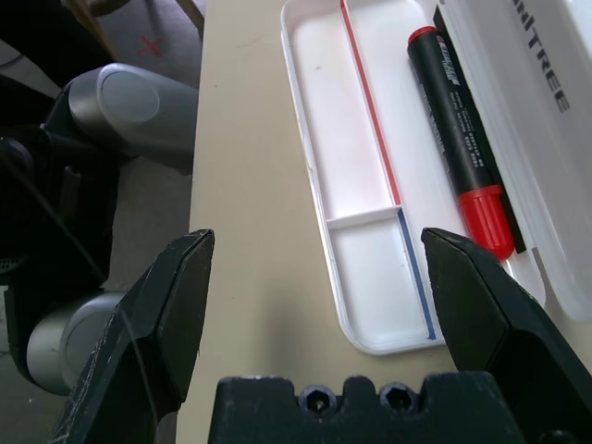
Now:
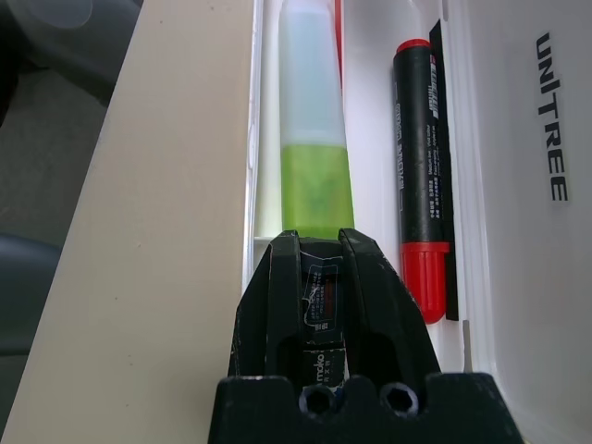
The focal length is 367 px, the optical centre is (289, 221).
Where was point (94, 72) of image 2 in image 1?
[172, 147]
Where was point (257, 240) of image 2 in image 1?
[330, 221]
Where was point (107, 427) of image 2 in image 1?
hidden
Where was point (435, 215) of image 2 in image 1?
[479, 164]
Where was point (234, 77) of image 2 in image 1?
[280, 106]
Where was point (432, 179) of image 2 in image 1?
[467, 135]
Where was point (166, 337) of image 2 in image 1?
[275, 319]
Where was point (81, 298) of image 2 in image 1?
[206, 302]
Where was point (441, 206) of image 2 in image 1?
[483, 155]
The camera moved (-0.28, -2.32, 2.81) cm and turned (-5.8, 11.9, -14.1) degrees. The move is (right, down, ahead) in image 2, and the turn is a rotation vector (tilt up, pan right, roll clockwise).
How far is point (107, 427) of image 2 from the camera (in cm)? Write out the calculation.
Same point in image 1: hidden, so can't triangulate
Depth ≈ 13.3 cm
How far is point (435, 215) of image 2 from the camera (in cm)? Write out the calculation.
Same point in image 1: (479, 164)
Lens distortion: small
Corrected for the turn = (479, 164) rotated by (5.8, -11.9, 14.1) degrees = (405, 168)
Shift in y = 168 - 215 = -47 px
Pixels from centre = 168 - 221 = -53 px
Depth = (focal length * move down - pixels from centre * move ahead) / shift = (367 * (-2.32) - (-53) * 2.81) / (-47) = (-851.44 - (-148.93)) / (-47) = -702.51 / (-47) = 14.9 cm
